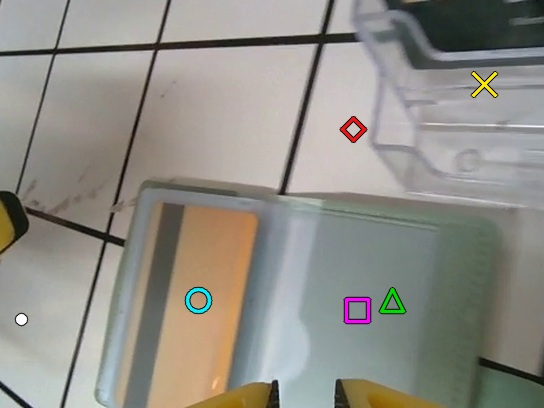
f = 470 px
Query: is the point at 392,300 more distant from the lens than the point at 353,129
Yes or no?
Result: no
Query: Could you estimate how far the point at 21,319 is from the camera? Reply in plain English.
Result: The depth is 266 millimeters.
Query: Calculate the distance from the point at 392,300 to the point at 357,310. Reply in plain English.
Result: Best guess: 12 millimeters.
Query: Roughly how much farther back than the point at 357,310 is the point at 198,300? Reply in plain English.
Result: Around 35 millimeters deeper.
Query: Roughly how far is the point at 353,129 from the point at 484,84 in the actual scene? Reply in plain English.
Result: roughly 45 millimeters
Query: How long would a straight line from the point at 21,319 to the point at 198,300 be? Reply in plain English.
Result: That's roughly 146 millimeters.
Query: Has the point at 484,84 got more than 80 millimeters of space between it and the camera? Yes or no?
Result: yes
